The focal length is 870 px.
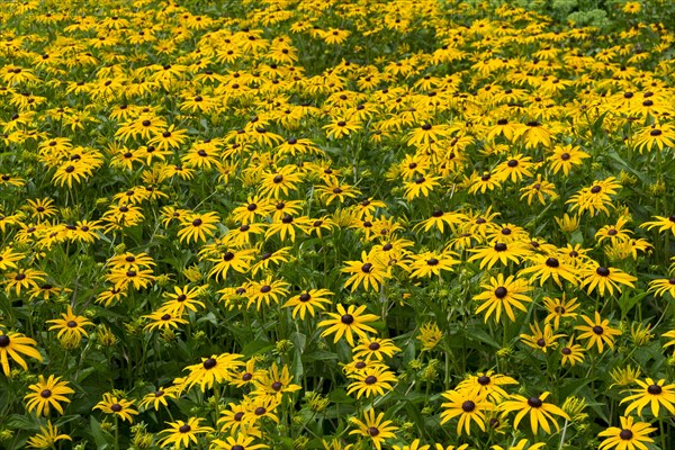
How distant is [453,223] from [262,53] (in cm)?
421

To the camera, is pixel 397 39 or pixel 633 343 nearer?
pixel 633 343

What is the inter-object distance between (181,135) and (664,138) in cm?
308

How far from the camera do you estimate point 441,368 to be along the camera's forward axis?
3.88 metres

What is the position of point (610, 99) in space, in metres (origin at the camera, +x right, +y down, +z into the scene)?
(1.93, -0.89, 6.19)

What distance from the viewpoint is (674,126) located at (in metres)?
5.34

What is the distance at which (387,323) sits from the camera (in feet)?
14.8

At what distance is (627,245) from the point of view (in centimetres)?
413

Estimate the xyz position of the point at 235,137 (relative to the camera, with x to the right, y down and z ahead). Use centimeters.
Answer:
(-70, -60, 601)

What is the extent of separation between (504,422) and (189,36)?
687 cm

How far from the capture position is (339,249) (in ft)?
15.7

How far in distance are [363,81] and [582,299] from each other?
387 centimetres

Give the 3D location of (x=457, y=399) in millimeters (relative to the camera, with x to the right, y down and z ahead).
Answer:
(428, 624, 3119)

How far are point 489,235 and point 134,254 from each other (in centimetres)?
205

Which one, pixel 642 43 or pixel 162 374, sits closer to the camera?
pixel 162 374

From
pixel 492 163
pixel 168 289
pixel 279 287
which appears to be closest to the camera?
pixel 279 287

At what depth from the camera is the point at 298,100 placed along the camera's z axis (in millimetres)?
7840

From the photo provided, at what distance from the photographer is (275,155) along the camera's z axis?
5.58 metres

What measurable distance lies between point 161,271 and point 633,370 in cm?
280

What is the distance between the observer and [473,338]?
3.88 meters

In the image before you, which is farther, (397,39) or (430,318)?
(397,39)

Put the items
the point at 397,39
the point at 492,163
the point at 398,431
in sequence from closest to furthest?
the point at 398,431 < the point at 492,163 < the point at 397,39

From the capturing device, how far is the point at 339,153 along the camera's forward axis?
6.14 meters
